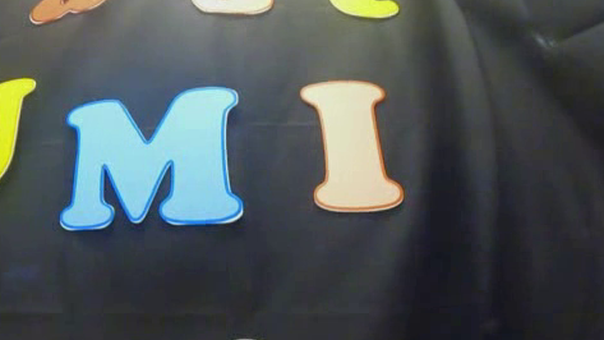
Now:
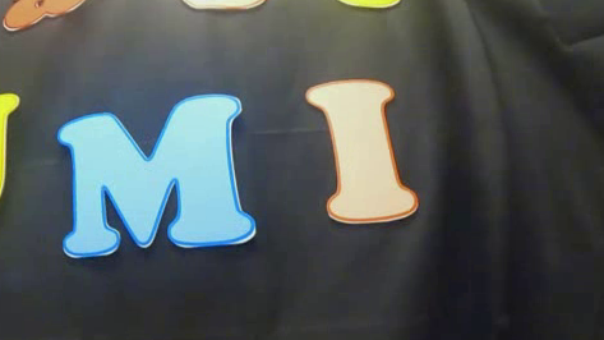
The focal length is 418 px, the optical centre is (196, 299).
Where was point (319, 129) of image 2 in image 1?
[311, 124]
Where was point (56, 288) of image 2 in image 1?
[49, 258]
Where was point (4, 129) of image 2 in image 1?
[19, 110]
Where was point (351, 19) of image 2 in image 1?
[350, 27]
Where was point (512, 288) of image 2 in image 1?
[499, 285]
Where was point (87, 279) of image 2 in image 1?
[79, 251]
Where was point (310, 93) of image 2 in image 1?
[304, 91]
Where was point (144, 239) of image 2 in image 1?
[137, 215]
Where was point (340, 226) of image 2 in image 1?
[325, 214]
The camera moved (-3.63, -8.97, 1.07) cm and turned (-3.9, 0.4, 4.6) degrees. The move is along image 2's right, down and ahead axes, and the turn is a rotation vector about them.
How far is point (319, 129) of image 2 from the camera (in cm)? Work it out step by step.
In image 1: (311, 124)
Lens distortion: too large to triangulate
Depth ≈ 62.3 cm
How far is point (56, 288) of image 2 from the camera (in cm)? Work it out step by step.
In image 1: (49, 258)
Lens distortion: too large to triangulate
Depth ≈ 71.6 cm
